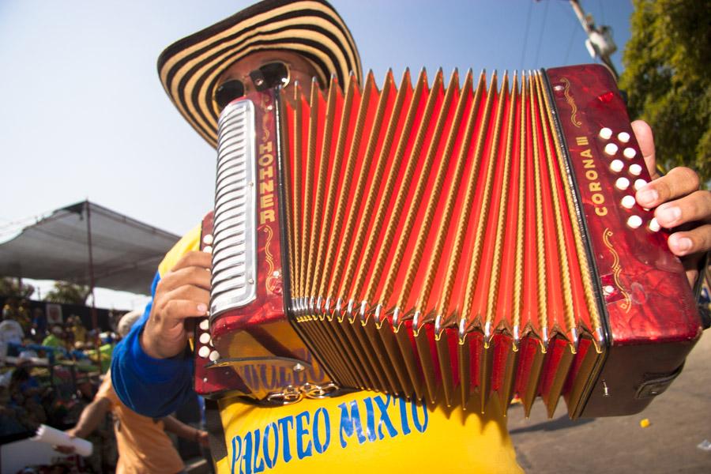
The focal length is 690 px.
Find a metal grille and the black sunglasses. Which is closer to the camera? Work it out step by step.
Metal grille: pixel (234, 212), depth ≈ 79.7 cm
Black sunglasses: pixel (257, 79), depth ≈ 96.3 cm
Compare the depths: 79.7 < 96.3
Closer: metal grille
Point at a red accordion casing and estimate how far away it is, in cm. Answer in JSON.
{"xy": [440, 246], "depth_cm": 72.0}
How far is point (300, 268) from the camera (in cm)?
75.3
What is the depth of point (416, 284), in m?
0.717
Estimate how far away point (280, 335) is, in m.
0.748
